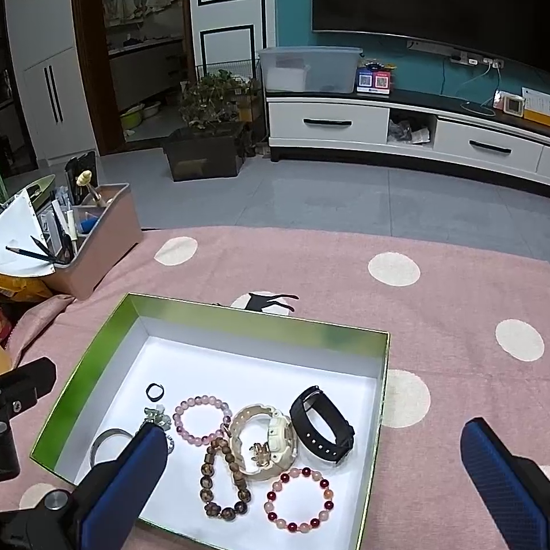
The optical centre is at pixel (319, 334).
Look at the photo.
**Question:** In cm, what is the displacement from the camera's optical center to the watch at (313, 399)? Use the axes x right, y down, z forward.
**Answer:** (-0.3, 7.0, 31.9)

